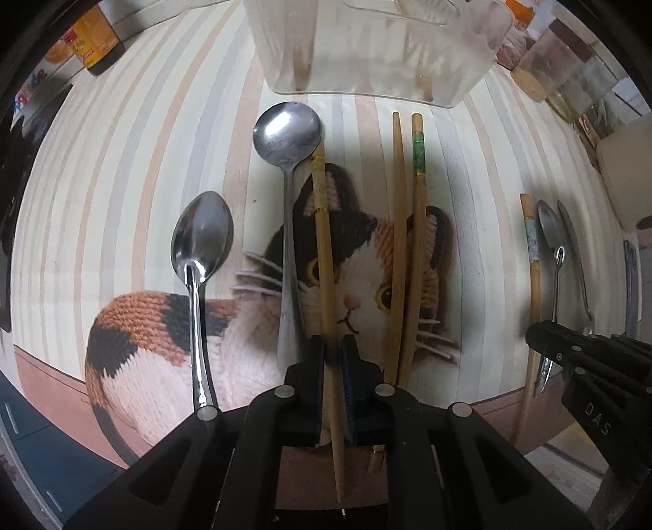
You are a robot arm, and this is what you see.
Using depth, how far is the surface at (455, 230) from the surface at (180, 319) in centimeters? Just the number.
16.9
If you measured straight from the surface at (194, 120) to the surface at (353, 371) with a ruler, what would you get in centimeters? Just the number.
18.4
I need the actual distance from the surface at (310, 485) to the surface at (308, 82), not the on-screen one. Answer in centimeters. Just the number.
26.1
camera to the surface at (180, 319) distance pls
Answer in centimeters. Just the number.
12.2
Checking: how far is the surface at (261, 230) from my camera right now in centimeters? Just the number.
12.9
Estimate how far from the lens the surface at (194, 120) is. Answer in centimeters. Just the number.
13.2
What's the distance to the surface at (308, 82) from the camera position in centimeters? Just the number.
12.7
distance camera the surface at (455, 230)
Answer in centimeters. Just the number.
13.5
